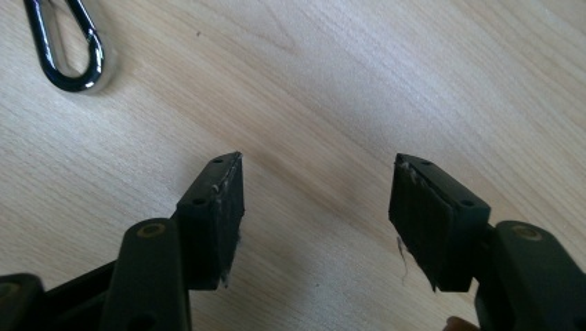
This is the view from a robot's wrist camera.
Work out whether the spot at x=574, y=124 or the spot at x=20, y=228 is the more distant one.

The spot at x=574, y=124 is further away.

Quick one: depth of the spot at x=301, y=14?

Looks like 10.8cm.

The spot at x=574, y=124 and the spot at x=583, y=232: distance?

I get 5.0cm.

If I drew a straight line from the spot at x=112, y=244 to the spot at x=348, y=116, how long would it be?

They're about 10.0cm apart.

Please determine how far apart the spot at x=20, y=228 and the spot at x=219, y=32 are.

They're about 9.9cm apart.

